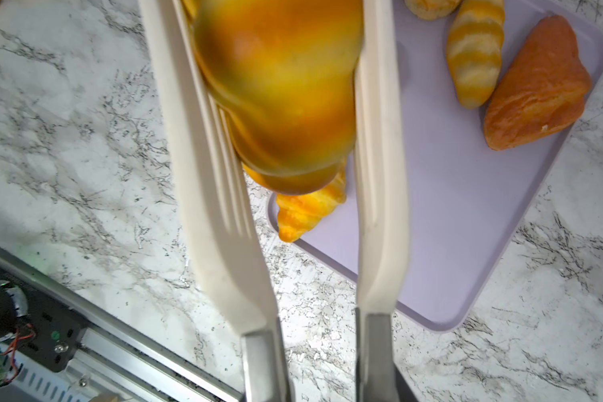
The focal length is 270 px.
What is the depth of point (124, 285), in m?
0.342
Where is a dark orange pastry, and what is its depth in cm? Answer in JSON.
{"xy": [536, 85], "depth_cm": 27.8}
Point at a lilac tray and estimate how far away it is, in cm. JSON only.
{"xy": [457, 222], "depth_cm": 32.2}
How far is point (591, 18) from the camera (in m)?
0.319
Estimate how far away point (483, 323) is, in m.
0.326
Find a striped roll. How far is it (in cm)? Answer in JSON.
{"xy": [474, 48], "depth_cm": 28.7}
